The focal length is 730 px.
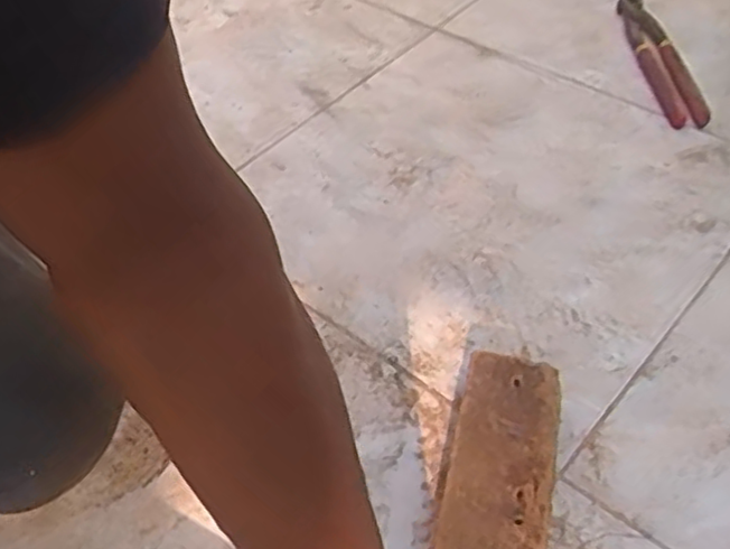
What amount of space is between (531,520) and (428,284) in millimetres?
234

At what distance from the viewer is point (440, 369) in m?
0.549

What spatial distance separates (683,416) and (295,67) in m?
0.548

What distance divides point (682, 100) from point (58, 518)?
0.683 metres

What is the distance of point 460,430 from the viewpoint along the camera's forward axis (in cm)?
45.7

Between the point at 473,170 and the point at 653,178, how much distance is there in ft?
0.536

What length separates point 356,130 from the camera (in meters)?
0.755

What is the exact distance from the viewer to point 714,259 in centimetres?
62.4

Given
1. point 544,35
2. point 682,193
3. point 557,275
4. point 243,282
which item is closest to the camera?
point 243,282

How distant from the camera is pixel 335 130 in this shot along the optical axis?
2.485 feet

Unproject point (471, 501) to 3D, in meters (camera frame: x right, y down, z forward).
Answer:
(0.062, 0.132, 0.426)

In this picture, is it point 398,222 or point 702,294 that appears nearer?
point 702,294

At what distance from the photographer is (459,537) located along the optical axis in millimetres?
412

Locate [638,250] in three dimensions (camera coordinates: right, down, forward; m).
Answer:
(0.229, -0.020, 0.631)

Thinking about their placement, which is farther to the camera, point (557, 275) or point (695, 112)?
point (695, 112)

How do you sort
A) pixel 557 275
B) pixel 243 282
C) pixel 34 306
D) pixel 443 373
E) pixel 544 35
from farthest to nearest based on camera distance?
pixel 544 35
pixel 557 275
pixel 443 373
pixel 34 306
pixel 243 282

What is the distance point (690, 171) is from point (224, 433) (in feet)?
1.922

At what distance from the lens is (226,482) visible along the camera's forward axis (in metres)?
0.253

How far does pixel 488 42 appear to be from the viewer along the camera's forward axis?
86.6cm

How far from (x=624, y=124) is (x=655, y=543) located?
432 millimetres

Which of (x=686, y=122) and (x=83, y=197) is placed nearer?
(x=83, y=197)

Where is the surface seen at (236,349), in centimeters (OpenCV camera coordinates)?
(-4.1, 2.4, 23.0)

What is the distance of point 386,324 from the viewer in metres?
0.579
